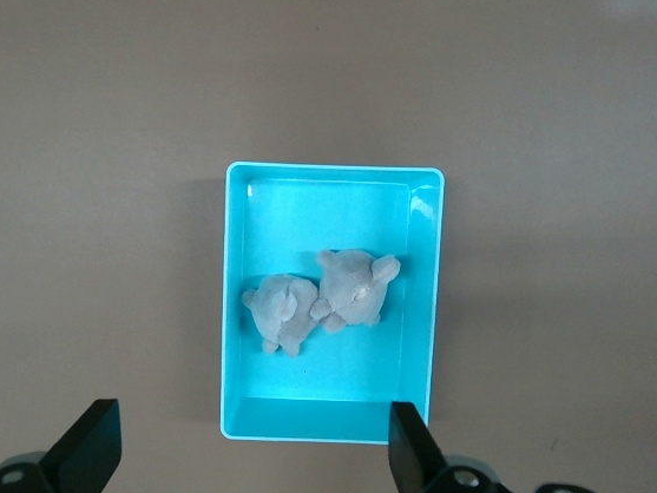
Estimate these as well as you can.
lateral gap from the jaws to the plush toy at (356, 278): 97 mm right.
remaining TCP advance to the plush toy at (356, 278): 382 mm.
